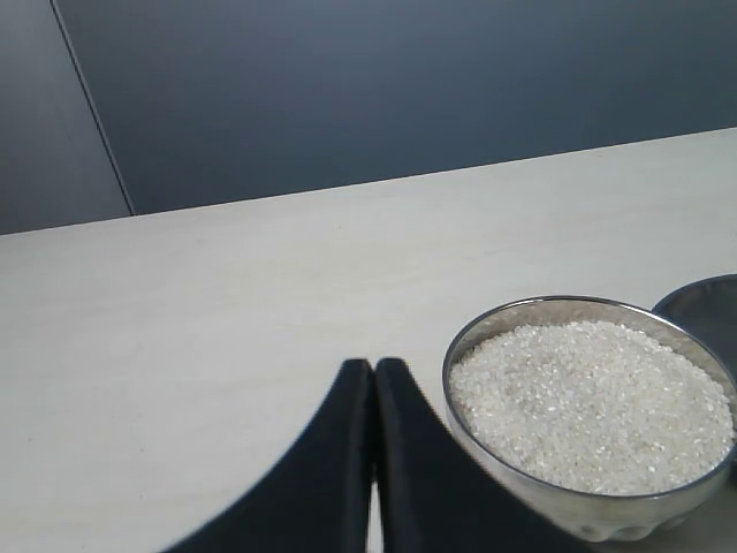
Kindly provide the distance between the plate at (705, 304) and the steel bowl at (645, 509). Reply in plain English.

9 in or so.

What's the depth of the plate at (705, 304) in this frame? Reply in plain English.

Depth: 16 in.

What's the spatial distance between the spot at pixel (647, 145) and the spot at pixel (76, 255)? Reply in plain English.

26 in

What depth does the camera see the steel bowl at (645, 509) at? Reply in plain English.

Close to 9 in.

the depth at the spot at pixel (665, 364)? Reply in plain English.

Somewhere near 12 in.

